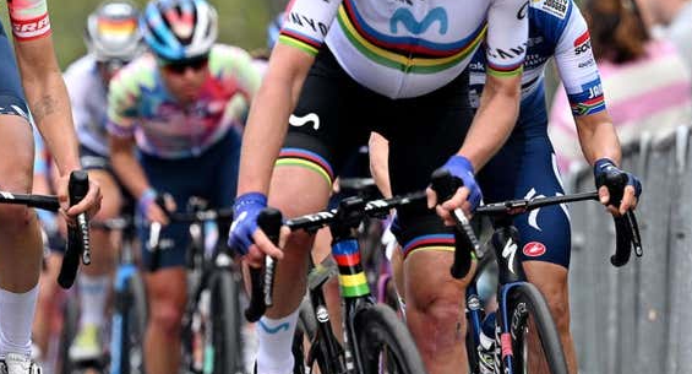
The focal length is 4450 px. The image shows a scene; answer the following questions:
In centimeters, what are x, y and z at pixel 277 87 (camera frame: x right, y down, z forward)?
(-20, -29, 1314)

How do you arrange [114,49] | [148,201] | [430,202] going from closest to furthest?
[430,202]
[148,201]
[114,49]

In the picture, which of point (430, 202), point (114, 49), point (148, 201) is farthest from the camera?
point (114, 49)

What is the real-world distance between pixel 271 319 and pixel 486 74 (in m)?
1.01

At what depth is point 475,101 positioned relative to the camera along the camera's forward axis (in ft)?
48.6

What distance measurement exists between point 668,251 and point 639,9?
5.10 metres

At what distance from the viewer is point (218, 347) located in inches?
828

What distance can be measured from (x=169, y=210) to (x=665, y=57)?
2.80 metres

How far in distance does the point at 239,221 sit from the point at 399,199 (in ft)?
1.73

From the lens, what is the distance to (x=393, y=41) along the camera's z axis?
13.6 metres

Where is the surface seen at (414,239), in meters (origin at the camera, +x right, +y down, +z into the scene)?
(0.22, 0.17, 14.10)

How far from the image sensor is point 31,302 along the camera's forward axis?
14.4 meters

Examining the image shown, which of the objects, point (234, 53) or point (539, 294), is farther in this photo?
point (234, 53)

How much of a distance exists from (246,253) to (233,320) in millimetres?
8389

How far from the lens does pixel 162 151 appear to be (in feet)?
78.0

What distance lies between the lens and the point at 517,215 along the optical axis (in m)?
14.2

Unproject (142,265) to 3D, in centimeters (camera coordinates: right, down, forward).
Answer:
(-111, 43, 2417)

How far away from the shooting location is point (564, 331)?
1400cm

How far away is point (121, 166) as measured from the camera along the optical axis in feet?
77.0

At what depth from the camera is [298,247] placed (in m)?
13.5

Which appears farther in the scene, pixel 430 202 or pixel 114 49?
pixel 114 49

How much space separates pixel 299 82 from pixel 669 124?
10.0 m

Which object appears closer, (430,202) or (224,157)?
(430,202)
